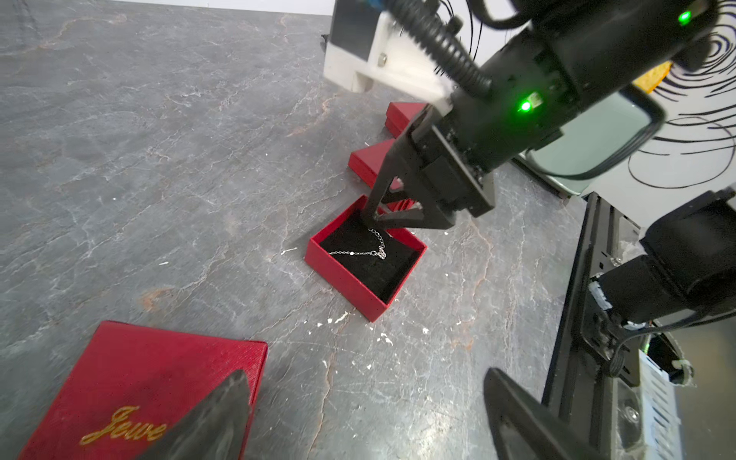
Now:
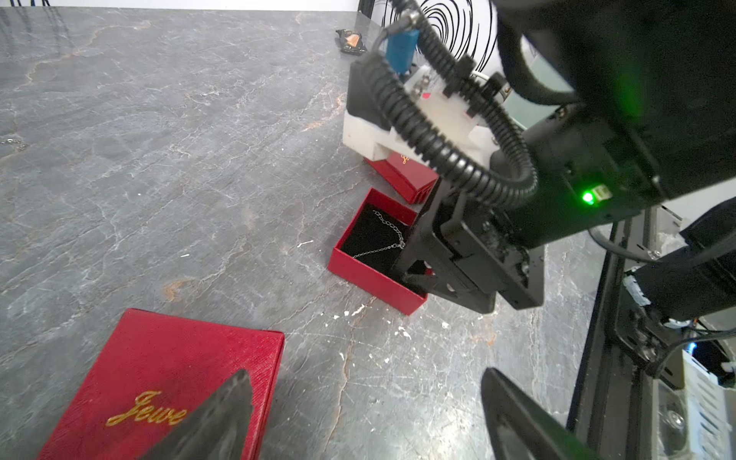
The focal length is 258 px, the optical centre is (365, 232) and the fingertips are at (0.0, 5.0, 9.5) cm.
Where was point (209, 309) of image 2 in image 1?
[189, 318]
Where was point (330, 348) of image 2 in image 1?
[313, 356]
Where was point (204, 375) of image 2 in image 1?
[184, 387]
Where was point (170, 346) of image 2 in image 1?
[149, 359]
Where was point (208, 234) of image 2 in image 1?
[189, 240]
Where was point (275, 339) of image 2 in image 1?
[258, 349]
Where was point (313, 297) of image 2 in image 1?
[296, 305]
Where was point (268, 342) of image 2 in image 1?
[252, 353]
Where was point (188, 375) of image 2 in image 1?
[167, 388]
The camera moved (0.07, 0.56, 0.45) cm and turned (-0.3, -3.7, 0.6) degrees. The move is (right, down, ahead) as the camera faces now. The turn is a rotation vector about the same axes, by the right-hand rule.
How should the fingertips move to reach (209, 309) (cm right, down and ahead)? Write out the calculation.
Same point in image 1: (189, 318)
Lens distortion: small
Without the rotation = (189, 318) rotated by (0.3, 3.7, -0.6) degrees = (214, 315)
Shift in y = 315 - 309 = 6 px, too small to triangulate
Depth by eye ≈ 18.3 cm
Right of the camera ≈ -11.1 cm
Down from the camera ≈ 5.1 cm
Offset = (right, down, depth) - fingertips = (-11.1, 5.1, 18.3) - (0.0, 5.0, 9.5) = (-11.1, 0.1, 8.8) cm
Between the fingers? no
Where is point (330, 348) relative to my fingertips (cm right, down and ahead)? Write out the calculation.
Same point in image 1: (313, 356)
Lens distortion: small
Without the rotation = (313, 356) rotated by (0.3, 3.7, -0.6) degrees = (332, 353)
Shift in y = 353 - 348 = 5 px, too small to triangulate
Depth by eye ≈ 18.9 cm
Right of the camera ≈ -2.6 cm
Down from the camera ≈ 8.0 cm
Offset = (right, down, depth) - fingertips = (-2.6, 8.0, 18.9) - (0.0, 5.0, 9.5) = (-2.6, 3.0, 9.4) cm
Between the fingers? no
